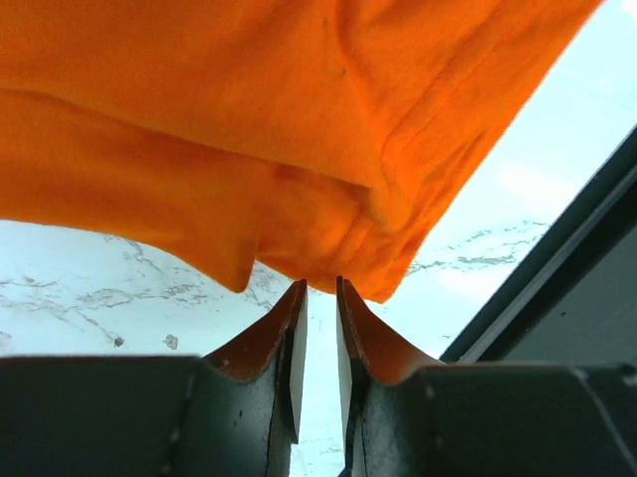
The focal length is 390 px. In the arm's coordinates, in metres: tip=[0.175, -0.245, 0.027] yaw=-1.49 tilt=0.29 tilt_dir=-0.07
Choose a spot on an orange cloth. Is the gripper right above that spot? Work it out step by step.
Orange cloth: at (300, 136)
Going straight down, the gripper lands at: (318, 266)
Offset right in the picture ≈ -0.005 m
Offset up in the picture ≈ 0.060 m
Picture right, in the arm's axes = (cos(yaw), sin(yaw)) = (cos(-1.49), sin(-1.49)) = (0.081, -0.997)
Picture up, in the arm's axes = (-sin(yaw), cos(yaw)) = (0.997, 0.081)
Move = offset right · picture right + offset up · picture up = -0.005 · (0.081, -0.997) + 0.060 · (0.997, 0.081) = (0.059, 0.010) m
New position = tip + move = (0.175, -0.245) + (0.059, 0.010) = (0.234, -0.235) m
Distance to move = √(0.059² + 0.010²) = 0.060 m
Lined up (within 0.02 m)? 0.060 ≥ 0.02, so no
